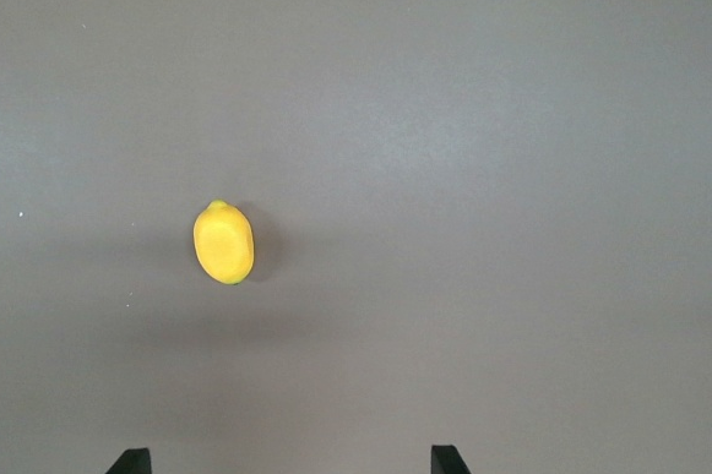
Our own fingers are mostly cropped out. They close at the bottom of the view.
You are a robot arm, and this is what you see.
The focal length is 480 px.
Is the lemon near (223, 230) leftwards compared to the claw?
yep
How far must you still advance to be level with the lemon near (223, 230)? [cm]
33.7 cm
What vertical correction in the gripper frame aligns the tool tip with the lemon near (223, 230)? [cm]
up by 7.5 cm
